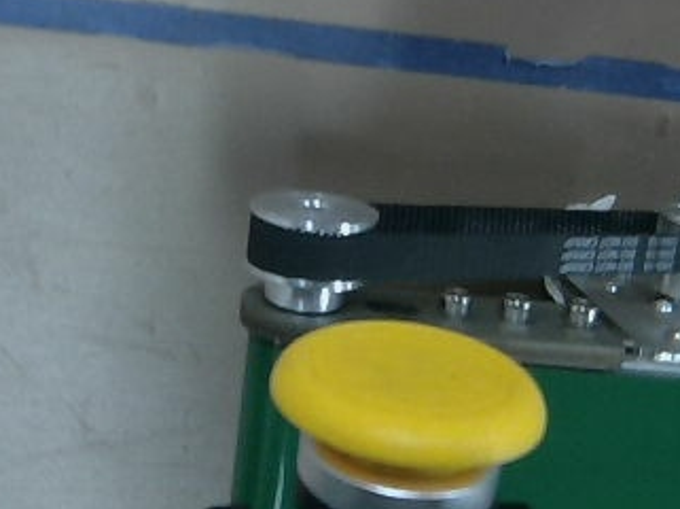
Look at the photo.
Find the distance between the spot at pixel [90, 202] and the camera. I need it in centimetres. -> 26.7 centimetres.
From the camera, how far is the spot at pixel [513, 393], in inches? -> 5.8 inches.
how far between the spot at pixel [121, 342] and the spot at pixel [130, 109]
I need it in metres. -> 0.068 metres.
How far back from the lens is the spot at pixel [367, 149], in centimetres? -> 27.1 centimetres.
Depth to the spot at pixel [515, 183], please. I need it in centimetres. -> 27.9 centimetres.
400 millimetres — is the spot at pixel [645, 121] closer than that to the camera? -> Yes.
